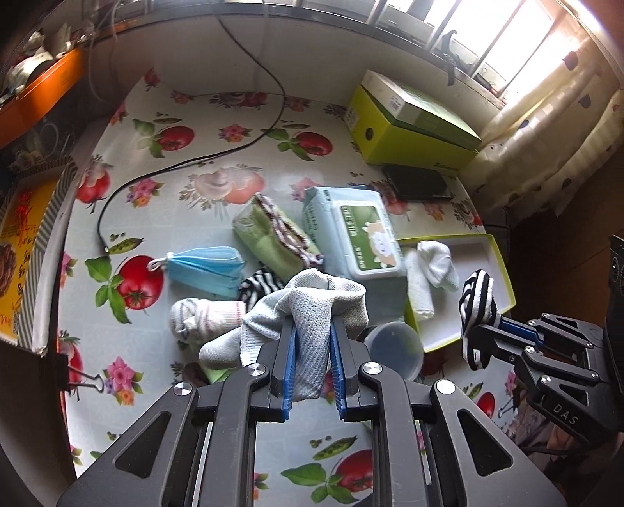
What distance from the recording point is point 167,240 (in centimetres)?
26.0

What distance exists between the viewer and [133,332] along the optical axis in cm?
20.9

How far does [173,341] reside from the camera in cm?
22.1

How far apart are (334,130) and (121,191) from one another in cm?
40.2

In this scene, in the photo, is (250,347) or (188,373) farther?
(188,373)

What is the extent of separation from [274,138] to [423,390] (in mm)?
413

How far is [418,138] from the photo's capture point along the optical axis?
0.356m

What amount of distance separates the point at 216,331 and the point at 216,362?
6.3cm

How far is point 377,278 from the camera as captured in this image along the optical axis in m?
0.242

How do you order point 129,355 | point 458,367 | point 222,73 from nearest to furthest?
point 129,355
point 458,367
point 222,73

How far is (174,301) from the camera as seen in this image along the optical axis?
0.237 metres

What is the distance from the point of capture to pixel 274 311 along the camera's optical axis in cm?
12.2

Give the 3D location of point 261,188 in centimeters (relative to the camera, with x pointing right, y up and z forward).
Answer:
(-6.9, 10.3, 32.4)

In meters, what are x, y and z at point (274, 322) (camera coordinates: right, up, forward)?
(-0.018, -0.032, 0.120)

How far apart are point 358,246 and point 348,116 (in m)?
0.343

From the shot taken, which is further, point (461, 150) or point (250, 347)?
point (461, 150)

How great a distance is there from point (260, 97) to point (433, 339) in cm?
54.5

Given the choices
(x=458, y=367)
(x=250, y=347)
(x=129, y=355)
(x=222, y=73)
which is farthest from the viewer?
(x=222, y=73)

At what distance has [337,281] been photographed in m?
0.134

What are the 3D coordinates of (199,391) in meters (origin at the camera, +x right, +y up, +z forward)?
(-0.040, -0.046, 0.070)

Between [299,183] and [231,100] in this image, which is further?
[231,100]

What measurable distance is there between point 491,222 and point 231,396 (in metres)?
0.931

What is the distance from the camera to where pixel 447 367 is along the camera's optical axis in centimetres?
28.8
